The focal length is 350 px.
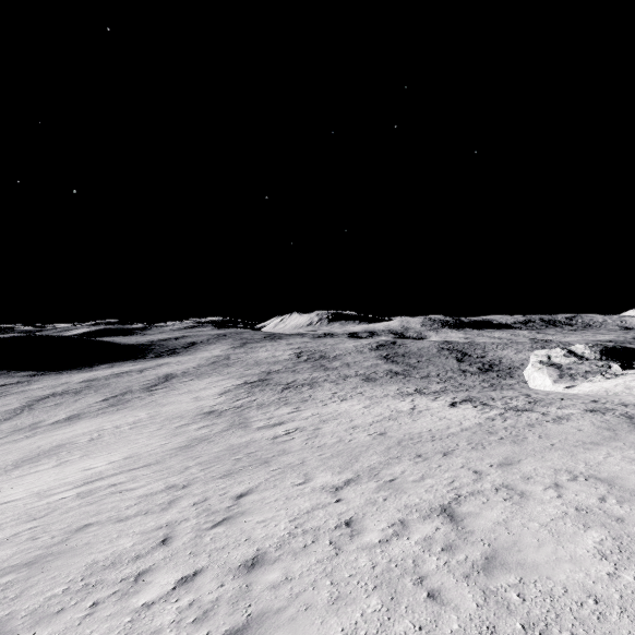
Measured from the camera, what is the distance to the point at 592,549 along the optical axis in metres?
5.54

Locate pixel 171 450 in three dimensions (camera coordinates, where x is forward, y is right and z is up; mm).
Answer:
(19543, -8257, -7624)

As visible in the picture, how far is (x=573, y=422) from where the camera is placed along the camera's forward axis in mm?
15395

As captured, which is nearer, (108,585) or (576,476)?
(108,585)

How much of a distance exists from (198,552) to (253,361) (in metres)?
71.4

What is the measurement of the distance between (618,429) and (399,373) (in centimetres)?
4347

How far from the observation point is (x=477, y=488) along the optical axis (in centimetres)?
868

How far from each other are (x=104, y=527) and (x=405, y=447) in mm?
10201

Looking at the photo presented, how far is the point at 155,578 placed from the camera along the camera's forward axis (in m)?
6.17

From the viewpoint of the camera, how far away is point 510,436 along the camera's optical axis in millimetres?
13771

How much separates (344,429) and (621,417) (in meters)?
12.8

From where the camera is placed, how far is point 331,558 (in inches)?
243

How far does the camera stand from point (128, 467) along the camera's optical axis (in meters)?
16.3

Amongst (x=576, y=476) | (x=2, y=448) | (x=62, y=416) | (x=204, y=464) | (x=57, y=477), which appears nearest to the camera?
(x=576, y=476)

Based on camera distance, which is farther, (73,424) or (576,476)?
(73,424)

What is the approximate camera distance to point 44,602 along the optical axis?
19.2ft

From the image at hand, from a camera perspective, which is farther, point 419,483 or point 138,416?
point 138,416

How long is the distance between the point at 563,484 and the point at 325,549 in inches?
237

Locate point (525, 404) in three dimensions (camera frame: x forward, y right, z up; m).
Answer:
(23.67, 14.08, -6.02)

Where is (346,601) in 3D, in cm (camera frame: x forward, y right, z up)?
(494, 41, -412)

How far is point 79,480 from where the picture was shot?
15306 mm

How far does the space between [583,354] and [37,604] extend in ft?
180

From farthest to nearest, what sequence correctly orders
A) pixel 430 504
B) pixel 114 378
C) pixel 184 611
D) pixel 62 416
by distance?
pixel 114 378 → pixel 62 416 → pixel 430 504 → pixel 184 611
